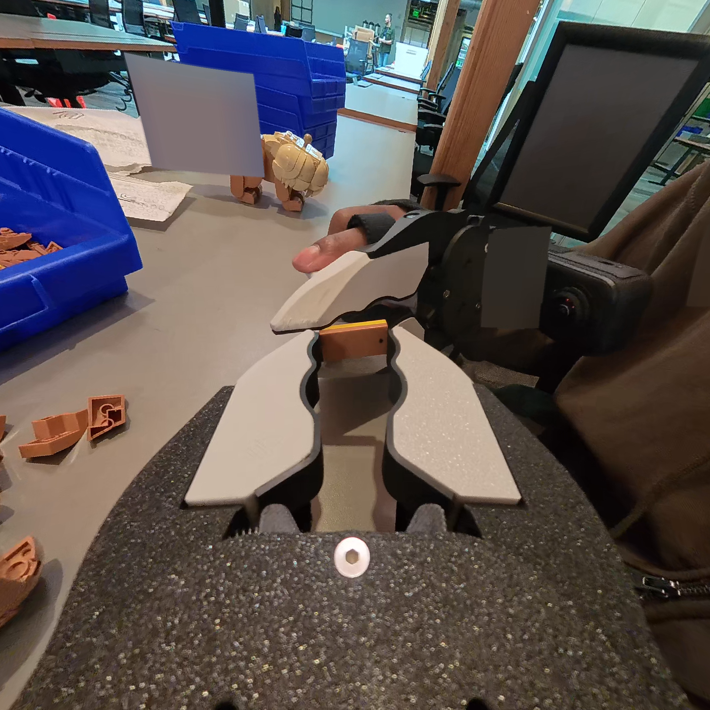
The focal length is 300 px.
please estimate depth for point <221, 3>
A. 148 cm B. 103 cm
B.
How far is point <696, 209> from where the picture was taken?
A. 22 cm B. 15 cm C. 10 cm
A.
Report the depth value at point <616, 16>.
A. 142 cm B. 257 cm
B.
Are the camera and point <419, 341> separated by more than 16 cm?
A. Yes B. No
B.
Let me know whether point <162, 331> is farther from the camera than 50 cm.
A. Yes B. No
B.
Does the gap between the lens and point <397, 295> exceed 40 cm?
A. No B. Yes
A.
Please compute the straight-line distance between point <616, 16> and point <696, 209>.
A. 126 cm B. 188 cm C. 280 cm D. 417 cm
D.
